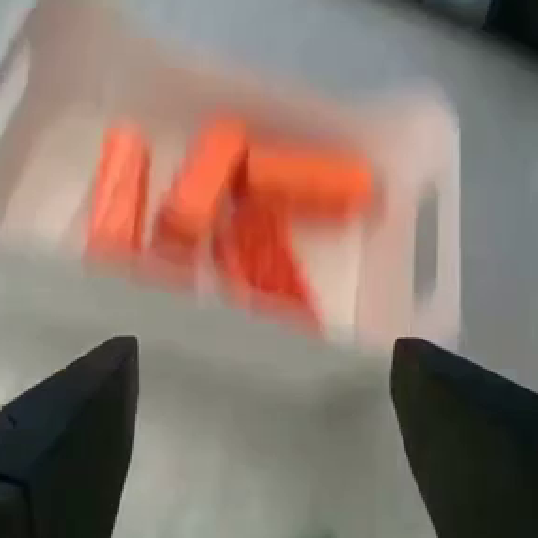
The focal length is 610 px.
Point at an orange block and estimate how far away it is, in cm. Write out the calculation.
Pixel: (121, 177)
Opposite edges: (95, 188), (146, 192)
Span in the image = √((146 − 95)² + (192 − 188)²) = 51 px
Physical span ≈ 2.3 cm
Depth = focal length × physical span / span in the image = 610 × 2.3 / 51 = 27.5 cm
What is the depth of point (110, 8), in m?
0.281
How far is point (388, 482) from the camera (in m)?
0.273
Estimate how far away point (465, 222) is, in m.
0.358
